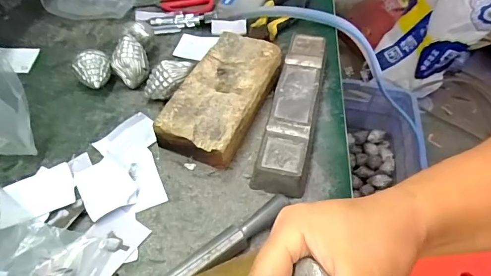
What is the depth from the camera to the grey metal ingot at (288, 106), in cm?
48.9
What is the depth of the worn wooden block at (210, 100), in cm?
48.8
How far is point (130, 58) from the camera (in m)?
0.514
